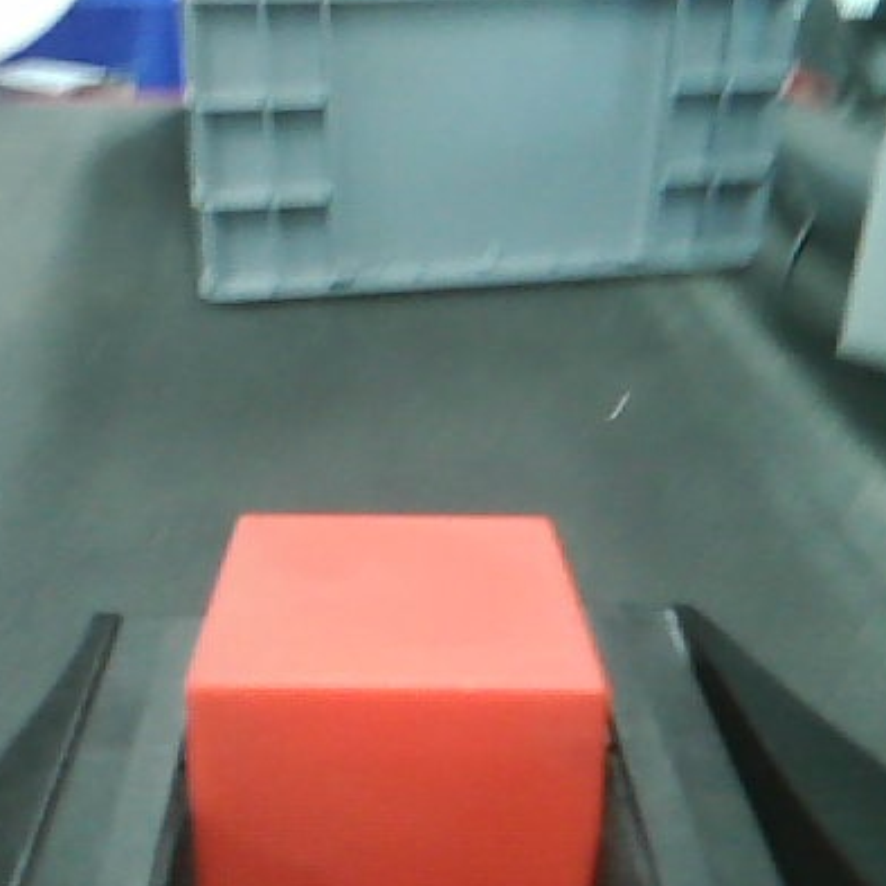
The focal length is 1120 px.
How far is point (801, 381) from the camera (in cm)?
65.8
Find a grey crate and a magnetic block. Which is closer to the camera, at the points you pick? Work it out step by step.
Grey crate: at (437, 113), depth ≈ 73.4 cm
Magnetic block: at (403, 693), depth ≈ 8.8 cm
Comparison: 8.8 < 73.4
Closer: magnetic block
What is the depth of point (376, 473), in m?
0.58
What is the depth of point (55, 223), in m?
0.90
